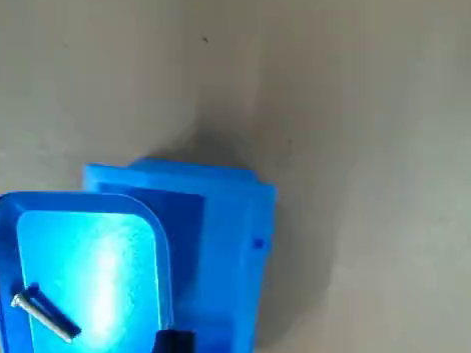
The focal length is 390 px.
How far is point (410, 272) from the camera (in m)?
0.298
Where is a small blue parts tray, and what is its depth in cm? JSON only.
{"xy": [93, 271], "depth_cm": 19.0}
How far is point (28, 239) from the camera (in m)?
0.191
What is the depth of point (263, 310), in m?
0.330
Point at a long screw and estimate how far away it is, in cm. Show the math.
Position in the image: (45, 318)
Opposite edges: (13, 297), (73, 337)
Size in pixels = sqrt((73 - 13)**2 + (337 - 297)**2) = 72 px
Actual size ~ 3.9 cm
Distance from the camera = focal length * actual size / size in pixels = 390 * 3.9 / 72 = 21.1 cm
